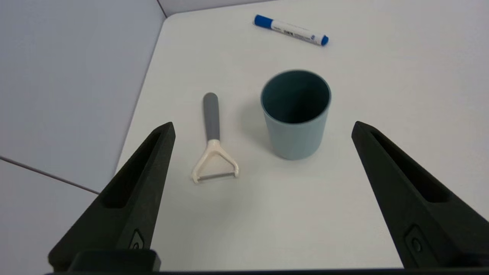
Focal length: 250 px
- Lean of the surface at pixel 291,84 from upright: 5 deg
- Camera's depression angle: 59 deg
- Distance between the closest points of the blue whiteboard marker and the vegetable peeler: 17.4 centimeters
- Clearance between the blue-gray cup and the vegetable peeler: 5.9 centimeters
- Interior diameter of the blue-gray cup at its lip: 6.8 centimeters
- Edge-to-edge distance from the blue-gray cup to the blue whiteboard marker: 15.3 centimeters
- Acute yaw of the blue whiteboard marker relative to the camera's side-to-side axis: 36 deg
